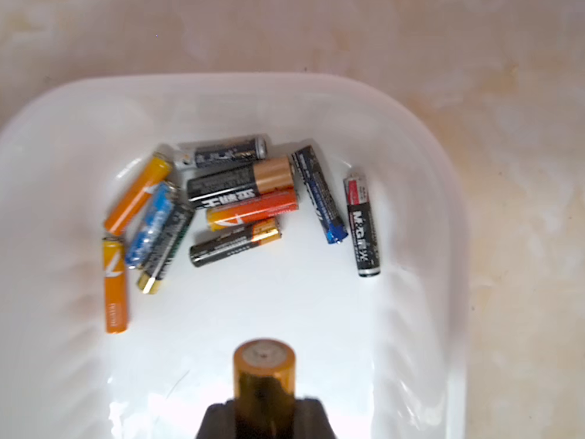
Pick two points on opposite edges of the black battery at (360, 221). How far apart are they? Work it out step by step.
Actual span ≈ 4.5 cm
Opposite edges: (352, 173), (371, 275)
Span in pixels = √((371 - 352)² + (275 - 173)²) = 104 px
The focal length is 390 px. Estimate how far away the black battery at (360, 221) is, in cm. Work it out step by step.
Depth = focal length · actual span / span in pixels = 390 · 4.5 / 104 = 16.9 cm
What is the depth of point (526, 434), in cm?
18.6
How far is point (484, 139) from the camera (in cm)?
17.9
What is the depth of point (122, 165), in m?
0.197
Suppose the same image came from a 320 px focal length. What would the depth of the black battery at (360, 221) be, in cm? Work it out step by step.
Depth = focal length · actual span / span in pixels = 320 · 4.5 / 104 = 13.8 cm
